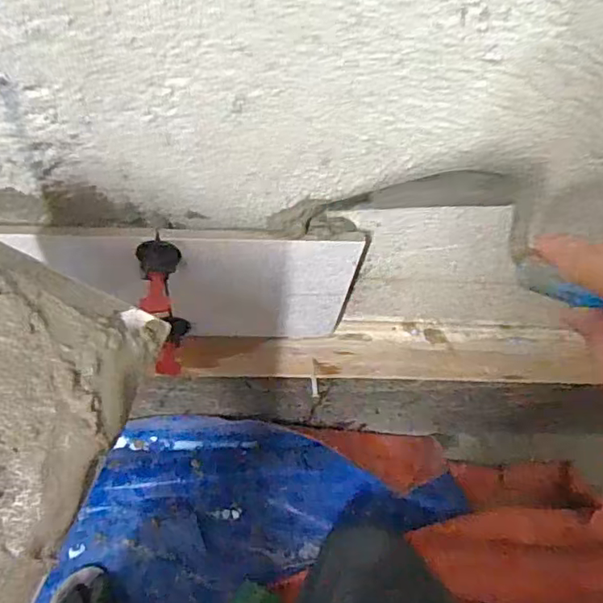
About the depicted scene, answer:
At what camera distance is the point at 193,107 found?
337 millimetres

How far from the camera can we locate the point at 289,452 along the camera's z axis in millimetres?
851

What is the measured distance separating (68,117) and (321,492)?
25.84 inches

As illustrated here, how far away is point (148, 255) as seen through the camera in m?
0.419

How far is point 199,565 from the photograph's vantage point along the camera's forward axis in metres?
0.791

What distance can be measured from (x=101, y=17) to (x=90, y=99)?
0.050m

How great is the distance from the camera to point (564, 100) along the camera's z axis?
0.354 m

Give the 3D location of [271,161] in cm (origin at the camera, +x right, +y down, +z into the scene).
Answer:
(-2.3, -8.5, 38.2)

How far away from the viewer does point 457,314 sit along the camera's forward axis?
587mm

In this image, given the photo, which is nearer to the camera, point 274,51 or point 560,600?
point 274,51

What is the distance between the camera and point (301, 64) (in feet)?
1.058

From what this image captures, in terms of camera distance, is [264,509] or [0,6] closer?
[0,6]

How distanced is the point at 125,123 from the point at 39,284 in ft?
0.438

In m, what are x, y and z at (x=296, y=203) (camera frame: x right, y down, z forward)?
(-0.007, -0.064, 0.416)

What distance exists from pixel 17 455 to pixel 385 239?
1.045 feet

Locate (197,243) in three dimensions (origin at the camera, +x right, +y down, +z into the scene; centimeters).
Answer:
(-7.9, -3.8, 42.4)

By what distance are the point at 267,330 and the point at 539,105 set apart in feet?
0.946

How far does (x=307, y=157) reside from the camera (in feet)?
1.253

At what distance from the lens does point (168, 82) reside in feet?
1.061

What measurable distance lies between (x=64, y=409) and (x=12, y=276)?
2.57 inches

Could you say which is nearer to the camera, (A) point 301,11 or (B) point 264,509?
(A) point 301,11
